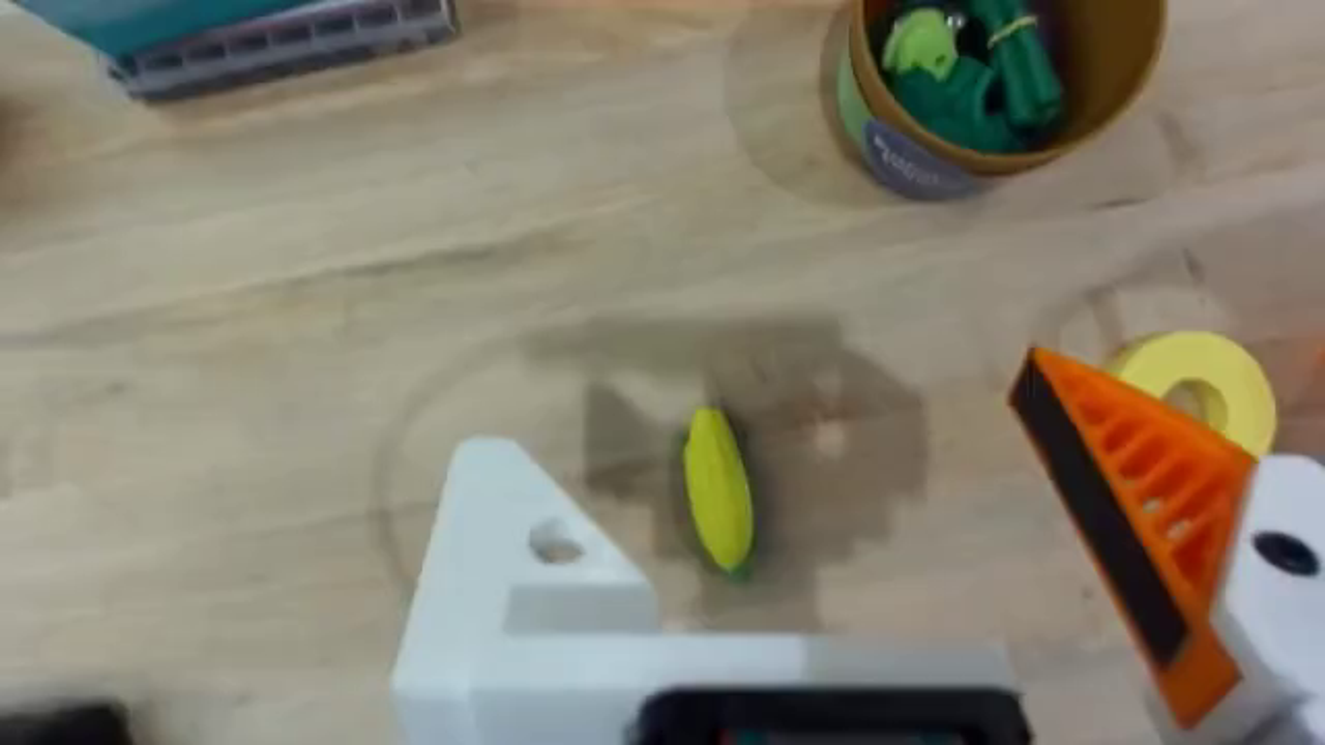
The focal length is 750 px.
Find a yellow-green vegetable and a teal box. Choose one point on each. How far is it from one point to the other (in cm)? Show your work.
Yellow-green vegetable: pixel (717, 483), depth: about 40.0 cm
Teal box: pixel (272, 32), depth: about 42.8 cm
Offset in the image plane: about 35.6 cm
Depth offset = 42.8 - 40.0 = 2.8 cm
Straight-line distance = sqrt(offset in the image plane^2 + depth offset^2) = sqrt(35.6^2 + 2.8^2) = 35.7 cm
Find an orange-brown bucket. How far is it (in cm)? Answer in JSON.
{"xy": [994, 83], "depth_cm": 40.4}
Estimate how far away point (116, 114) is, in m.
0.47
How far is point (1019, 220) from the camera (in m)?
0.45
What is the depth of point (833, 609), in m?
0.42
